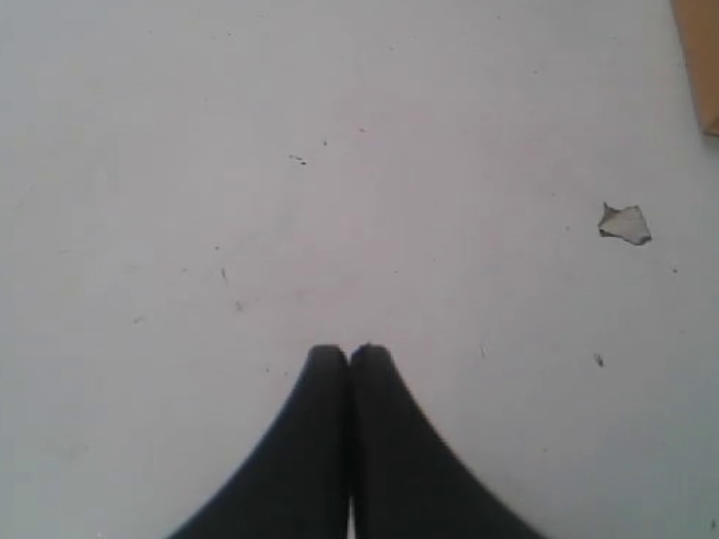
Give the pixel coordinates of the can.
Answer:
This photo doesn't show any can.
